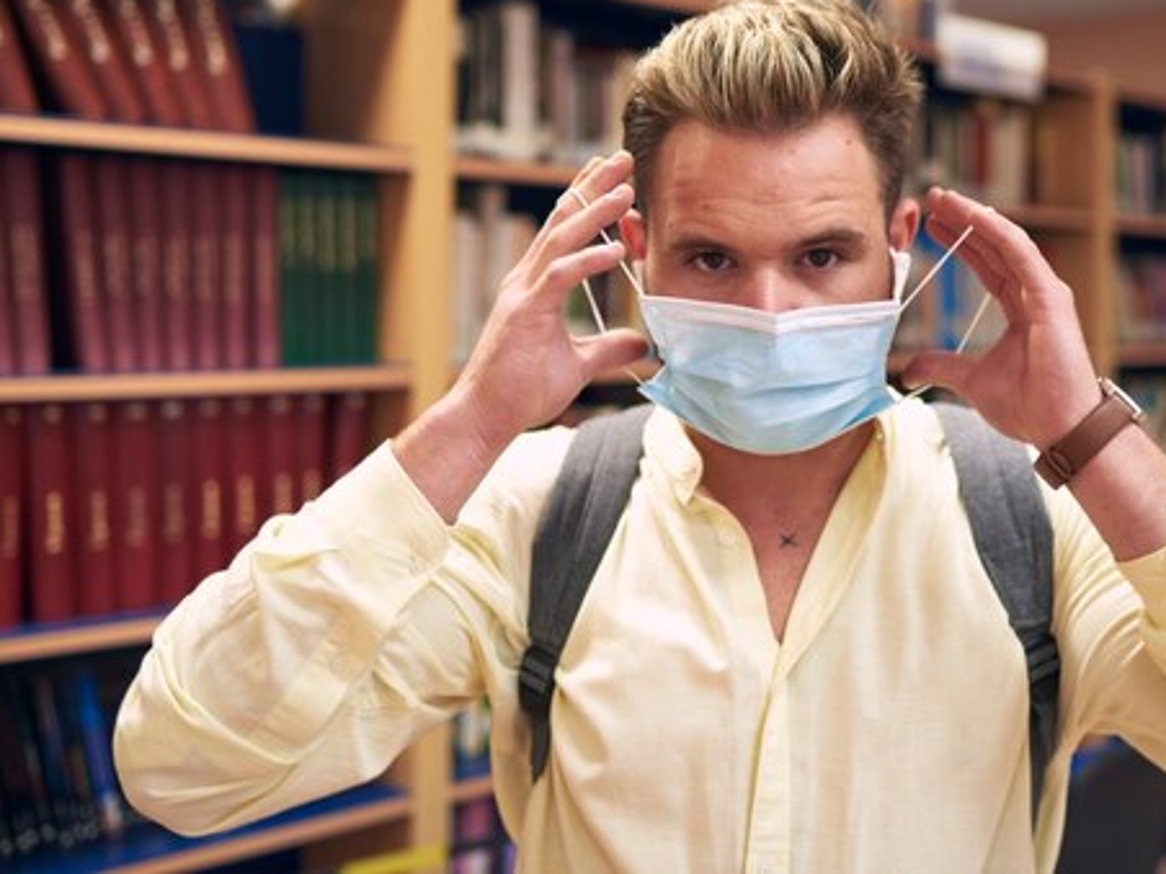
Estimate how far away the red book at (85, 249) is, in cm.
232.4
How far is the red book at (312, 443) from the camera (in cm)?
257.6
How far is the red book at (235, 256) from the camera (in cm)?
247.9
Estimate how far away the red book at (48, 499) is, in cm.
230.5
